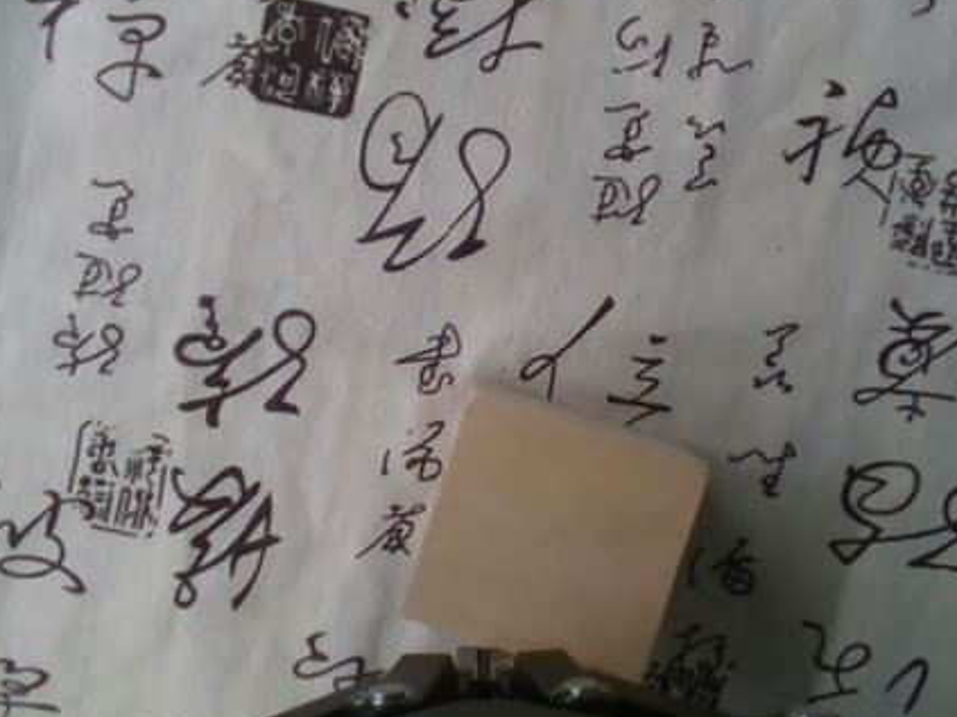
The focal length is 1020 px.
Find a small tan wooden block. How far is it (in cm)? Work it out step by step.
Position in the image: (564, 516)
Endpoints: (440, 500), (673, 575)
Size in pixels = √((673 - 440)² + (575 - 500)²) = 245 px
Actual size ≈ 5.9 cm
Distance = focal length · actual size / size in pixels = 1020 · 5.9 / 245 = 24.6 cm
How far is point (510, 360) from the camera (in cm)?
30.5
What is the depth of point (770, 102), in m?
0.300
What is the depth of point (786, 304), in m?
0.303
